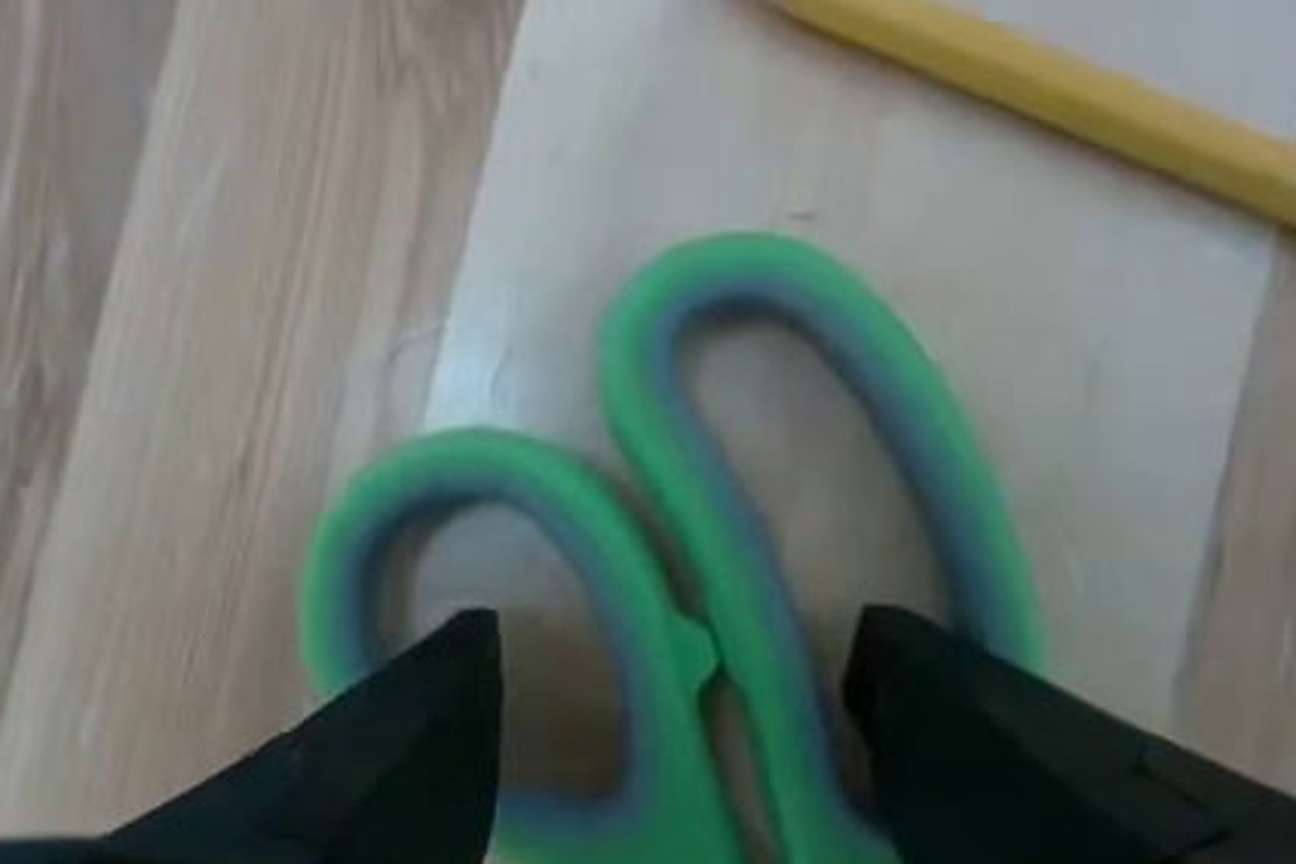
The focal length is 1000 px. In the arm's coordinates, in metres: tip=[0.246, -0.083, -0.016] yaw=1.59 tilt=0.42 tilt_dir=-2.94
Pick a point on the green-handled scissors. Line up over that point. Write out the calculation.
Green-handled scissors: pixel (752, 608)
Spot straight below the gripper: (696, 658)
Error right in the image ≈ 0.005 m
Error up in the image ≈ 0.006 m
Image right, in the arm's axes = (cos(yaw), sin(yaw)) = (cos(1.59), sin(1.59)) = (-0.019, 1.000)
Image up, in the arm's axes = (-sin(yaw), cos(yaw)) = (-1.000, -0.019)
Move = error right × image right + error up × image up = 0.005 × (-0.019, 1.000) + 0.006 × (-1.000, -0.019) = (-0.006, 0.005) m
Target = tip + move = (0.246, -0.083) + (-0.006, 0.005) = (0.240, -0.078) m
Distance to move = √((-0.006)² + 0.005²) = 0.008 m
Lined up before moving (within 0.02 m)? 0.008 < 0.02, so yes
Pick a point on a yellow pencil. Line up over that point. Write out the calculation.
Yellow pencil: pixel (1122, 127)
Spot straight below the gripper: (696, 658)
Error right in the image ≈ 0.045 m
Error up in the image ≈ 0.055 m
Image right, in the arm's axes = (cos(yaw), sin(yaw)) = (cos(1.59), sin(1.59)) = (-0.019, 1.000)
Image up, in the arm's axes = (-sin(yaw), cos(yaw)) = (-1.000, -0.019)
Move = error right × image right + error up × image up = 0.045 × (-0.019, 1.000) + 0.055 × (-1.000, -0.019) = (-0.056, 0.044) m
Target = tip + move = (0.246, -0.083) + (-0.056, 0.044) = (0.190, -0.039) m
Distance to move = √((-0.056)² + 0.044²) = 0.071 m
Lined up before moving (within 0.02 m)? 0.071 ≥ 0.02, so no
